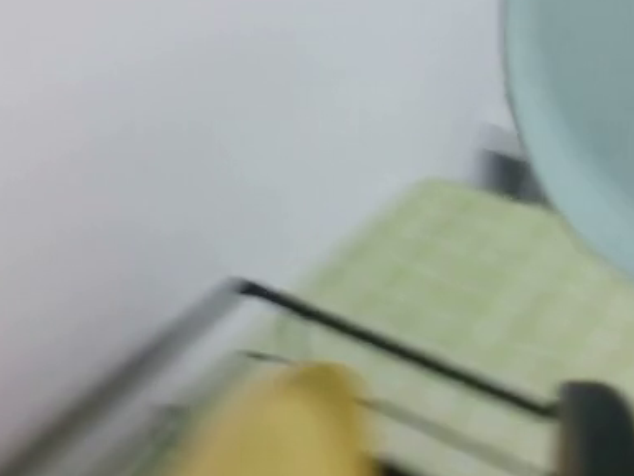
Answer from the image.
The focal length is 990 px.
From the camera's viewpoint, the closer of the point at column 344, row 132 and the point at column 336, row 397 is the point at column 336, row 397.
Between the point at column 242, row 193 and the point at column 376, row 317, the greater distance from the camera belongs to the point at column 376, row 317.
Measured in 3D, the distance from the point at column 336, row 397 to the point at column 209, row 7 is 23.5 cm.
